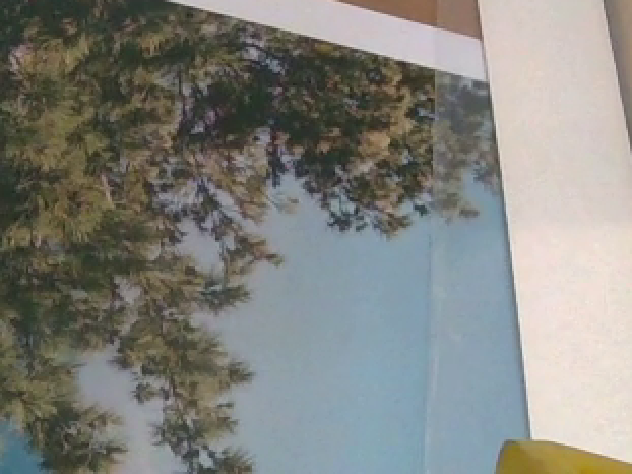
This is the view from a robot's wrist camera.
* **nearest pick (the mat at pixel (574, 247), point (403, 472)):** point (403, 472)
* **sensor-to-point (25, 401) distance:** 7.5 inches
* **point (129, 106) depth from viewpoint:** 8.8 inches
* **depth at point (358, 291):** 9.1 inches
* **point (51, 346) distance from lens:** 7.8 inches
